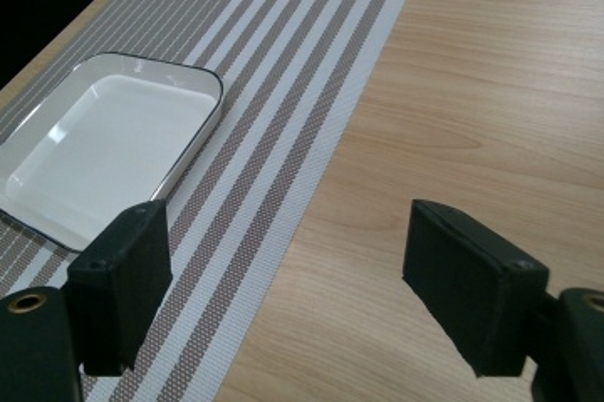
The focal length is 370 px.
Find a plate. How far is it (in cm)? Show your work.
Pixel: (99, 151)
Endpoints: (31, 227), (180, 65)
Span in the image = √((180 − 31)² + (227 − 65)²) = 220 px
Physical span ≈ 15.6 cm
Depth = focal length × physical span ÷ span in the image = 370 × 15.6 ÷ 220 = 26.2 cm
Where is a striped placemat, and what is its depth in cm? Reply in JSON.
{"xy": [291, 51], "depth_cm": 27.6}
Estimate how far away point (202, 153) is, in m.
0.244
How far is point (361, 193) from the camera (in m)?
0.201
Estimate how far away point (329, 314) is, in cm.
17.3
